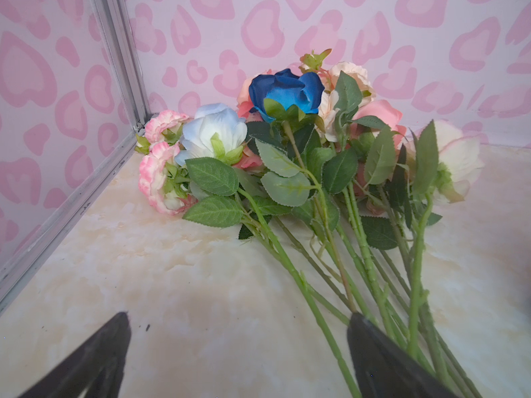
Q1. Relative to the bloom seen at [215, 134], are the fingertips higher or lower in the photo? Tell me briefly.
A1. The fingertips are lower in the photo.

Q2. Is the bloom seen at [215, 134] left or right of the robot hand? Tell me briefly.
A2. It's left for the bloom seen at [215, 134].

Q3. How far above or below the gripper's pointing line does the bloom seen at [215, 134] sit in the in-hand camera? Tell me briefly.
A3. 3.9 centimeters up in the tool frame.

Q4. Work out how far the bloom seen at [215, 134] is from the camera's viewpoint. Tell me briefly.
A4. It's about 22.5 centimeters away.

